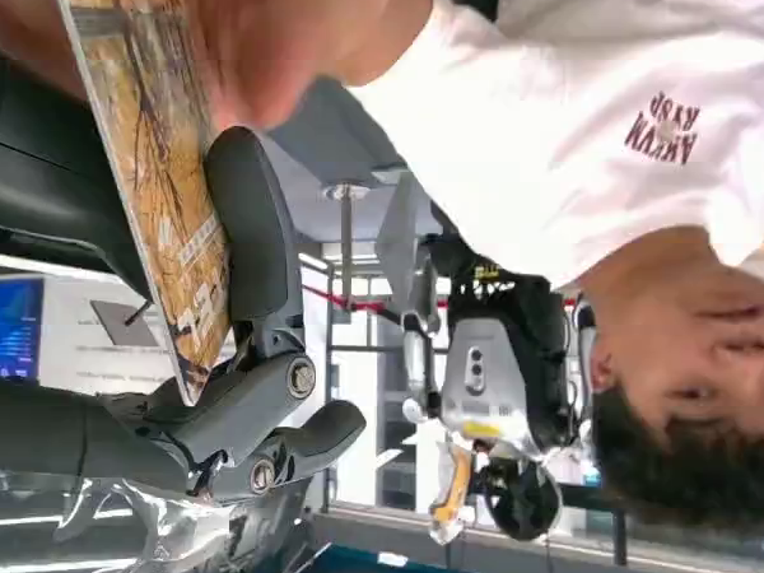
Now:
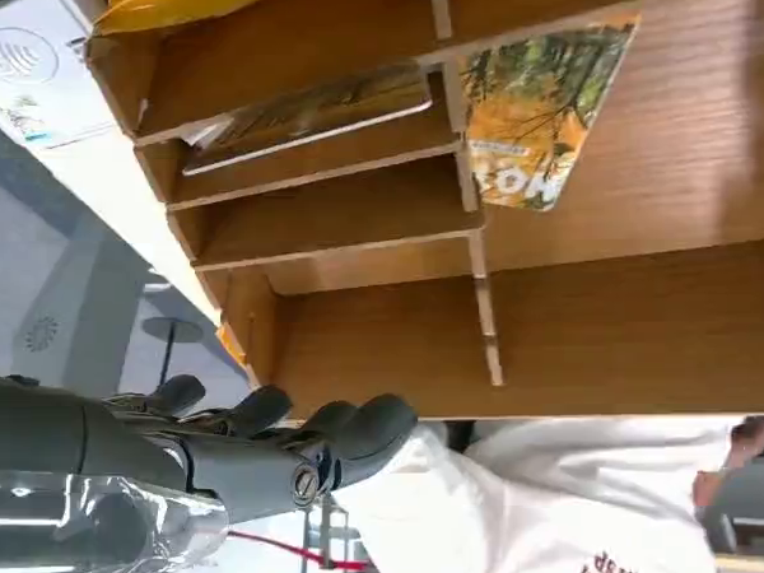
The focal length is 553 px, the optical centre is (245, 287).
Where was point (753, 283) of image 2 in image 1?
out of view
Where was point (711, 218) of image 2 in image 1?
out of view
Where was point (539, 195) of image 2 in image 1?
out of view
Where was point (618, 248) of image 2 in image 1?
out of view
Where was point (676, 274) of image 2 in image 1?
out of view
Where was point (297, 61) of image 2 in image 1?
out of view
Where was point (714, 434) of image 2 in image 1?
out of view
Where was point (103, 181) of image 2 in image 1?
out of view
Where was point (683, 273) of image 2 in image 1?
out of view
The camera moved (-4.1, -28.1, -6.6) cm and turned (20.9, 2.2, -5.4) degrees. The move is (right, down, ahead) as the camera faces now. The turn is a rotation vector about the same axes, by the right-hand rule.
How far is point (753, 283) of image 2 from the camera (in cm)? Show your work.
Match in image 1: out of view, so can't triangulate
Estimated depth ≈ 18.6 cm
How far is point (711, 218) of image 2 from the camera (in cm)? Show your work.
Match in image 1: out of view, so can't triangulate
Estimated depth ≈ 19.0 cm
